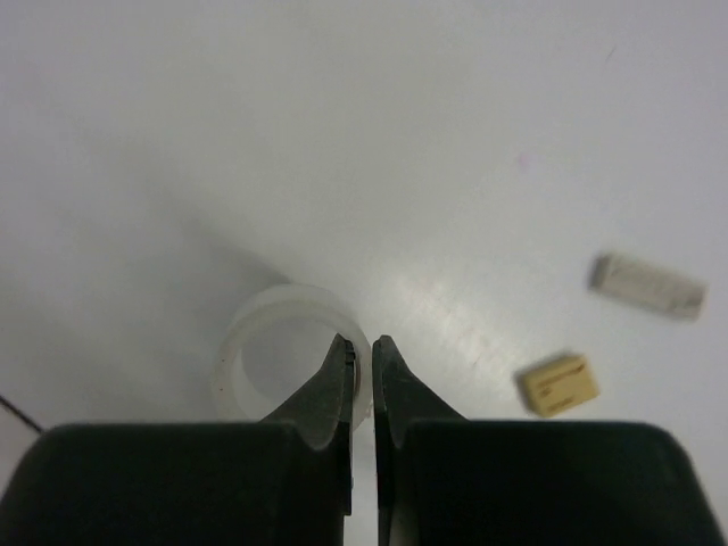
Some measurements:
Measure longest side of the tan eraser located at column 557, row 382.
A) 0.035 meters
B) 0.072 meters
A) 0.035 meters
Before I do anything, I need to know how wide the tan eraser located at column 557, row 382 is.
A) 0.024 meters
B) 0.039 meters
A) 0.024 meters
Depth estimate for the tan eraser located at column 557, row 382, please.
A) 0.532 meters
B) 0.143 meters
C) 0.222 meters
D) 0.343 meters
C) 0.222 meters
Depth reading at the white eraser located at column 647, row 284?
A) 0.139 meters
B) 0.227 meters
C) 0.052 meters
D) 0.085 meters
B) 0.227 meters
